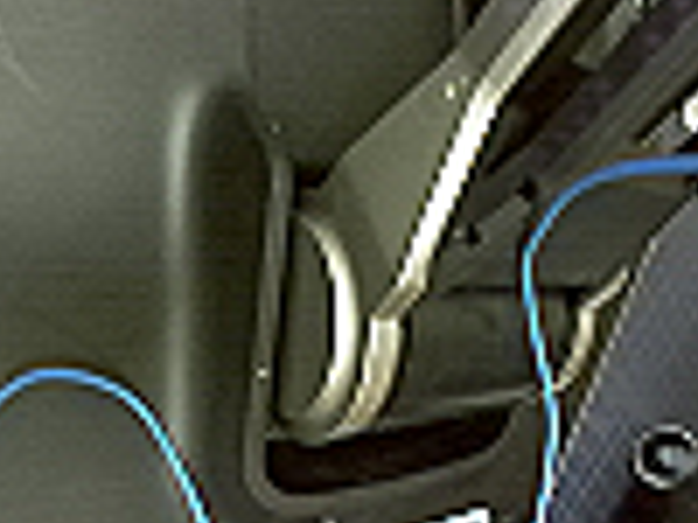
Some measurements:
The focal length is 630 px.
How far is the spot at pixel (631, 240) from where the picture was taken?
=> approximately 31.7 centimetres
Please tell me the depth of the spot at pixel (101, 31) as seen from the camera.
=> approximately 29.3 centimetres
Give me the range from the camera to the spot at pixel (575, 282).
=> approximately 32.9 centimetres
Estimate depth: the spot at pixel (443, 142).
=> approximately 25.5 centimetres
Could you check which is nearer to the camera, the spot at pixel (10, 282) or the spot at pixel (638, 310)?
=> the spot at pixel (10, 282)
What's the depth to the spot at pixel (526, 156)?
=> approximately 25.5 centimetres
